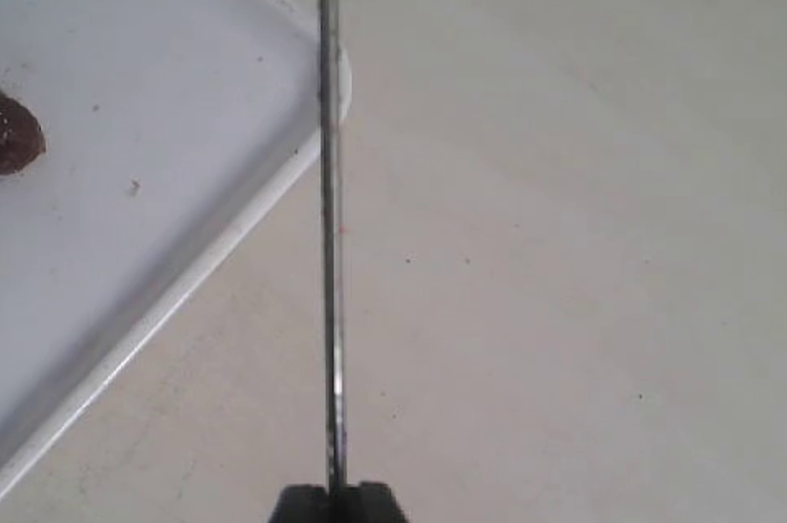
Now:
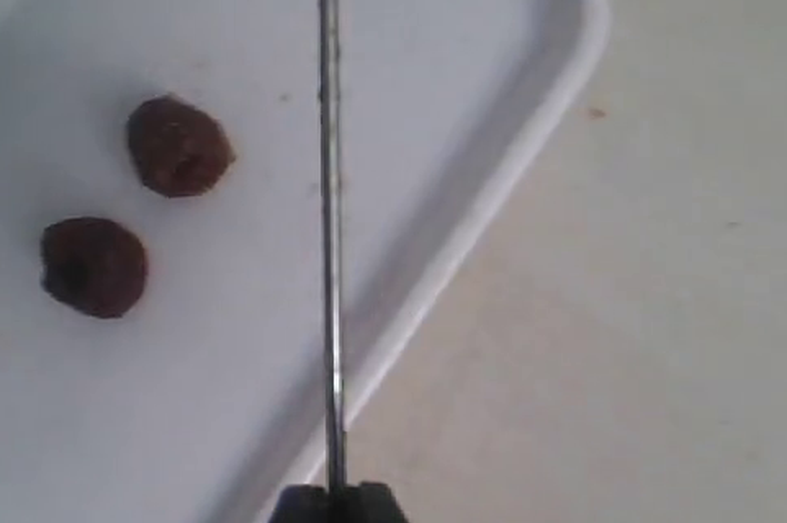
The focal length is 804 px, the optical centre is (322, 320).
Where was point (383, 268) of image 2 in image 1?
[160, 260]
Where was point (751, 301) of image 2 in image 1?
[417, 318]
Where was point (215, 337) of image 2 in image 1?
[6, 298]
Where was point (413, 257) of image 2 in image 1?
[185, 254]
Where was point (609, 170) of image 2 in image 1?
[337, 212]
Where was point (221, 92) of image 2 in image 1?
[39, 94]
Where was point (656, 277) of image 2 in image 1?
[358, 293]
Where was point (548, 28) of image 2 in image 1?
[307, 101]
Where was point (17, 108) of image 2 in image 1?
out of view
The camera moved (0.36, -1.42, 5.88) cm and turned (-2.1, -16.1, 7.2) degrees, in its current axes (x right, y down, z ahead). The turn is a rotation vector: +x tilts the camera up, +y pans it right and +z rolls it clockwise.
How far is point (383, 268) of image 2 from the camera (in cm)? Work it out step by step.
Match in image 1: (160, 260)
Lens distortion: small
Corrected for the turn = (160, 260) rotated by (2.1, 16.1, -7.2) degrees = (380, 238)
Disparity in y = 238 - 268 = -30 px
Pixels from centre = 238 - 320 = -82 px
Depth = (focal length * move down - pixels from centre * move ahead) / disparity = (804 * (-1.42) - (-82) * 5.88) / (-30) = (-1141.68 - (-482.16)) / (-30) = -659.52 / (-30) = 22.0 cm
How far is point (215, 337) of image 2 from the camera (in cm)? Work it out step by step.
Match in image 1: (6, 298)
Lens distortion: small
Corrected for the turn = (6, 298) rotated by (2.1, 16.1, -7.2) degrees = (244, 294)
Disparity in y = 294 - 337 = -43 px
Pixels from centre = 294 - 320 = -26 px
Depth = (focal length * move down - pixels from centre * move ahead) / disparity = (804 * (-1.42) - (-26) * 5.88) / (-43) = (-1141.68 - (-152.88)) / (-43) = -988.8 / (-43) = 23.0 cm
